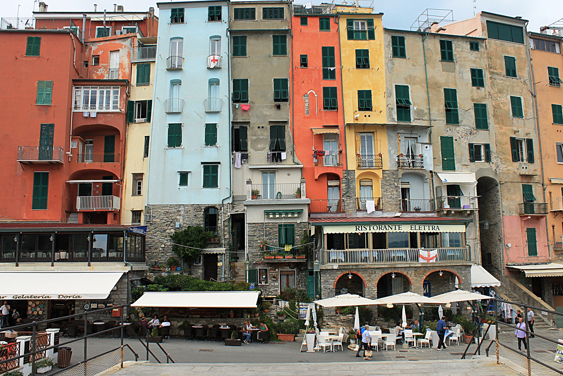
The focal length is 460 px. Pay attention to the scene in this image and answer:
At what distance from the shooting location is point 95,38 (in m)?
39.5

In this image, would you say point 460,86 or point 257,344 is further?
point 460,86

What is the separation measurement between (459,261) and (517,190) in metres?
13.1

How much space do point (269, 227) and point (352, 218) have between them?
589 centimetres

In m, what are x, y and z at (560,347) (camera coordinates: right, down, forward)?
(7.15, 4.09, 11.74)

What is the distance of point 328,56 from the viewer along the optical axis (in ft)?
123

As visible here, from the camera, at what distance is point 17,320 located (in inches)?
1015

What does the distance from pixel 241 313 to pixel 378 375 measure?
51.1 feet

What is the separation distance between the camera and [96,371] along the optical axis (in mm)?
11658

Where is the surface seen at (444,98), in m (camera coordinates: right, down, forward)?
(13.47, -7.34, 37.58)

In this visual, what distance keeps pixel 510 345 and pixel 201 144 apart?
2428 cm

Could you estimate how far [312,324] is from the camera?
26474 millimetres

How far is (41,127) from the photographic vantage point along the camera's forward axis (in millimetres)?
34753

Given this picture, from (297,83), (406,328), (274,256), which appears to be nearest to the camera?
(406,328)

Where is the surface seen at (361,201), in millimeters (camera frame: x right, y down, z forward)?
(6186, 1008, 35458)

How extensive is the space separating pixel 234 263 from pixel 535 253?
2417 centimetres

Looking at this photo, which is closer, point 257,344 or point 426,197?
point 257,344

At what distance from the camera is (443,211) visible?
115ft

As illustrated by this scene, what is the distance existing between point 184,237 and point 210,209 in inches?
119

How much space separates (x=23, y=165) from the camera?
34307mm

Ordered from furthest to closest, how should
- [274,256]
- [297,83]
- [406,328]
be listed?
[297,83] > [274,256] > [406,328]

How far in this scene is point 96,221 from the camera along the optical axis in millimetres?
36296
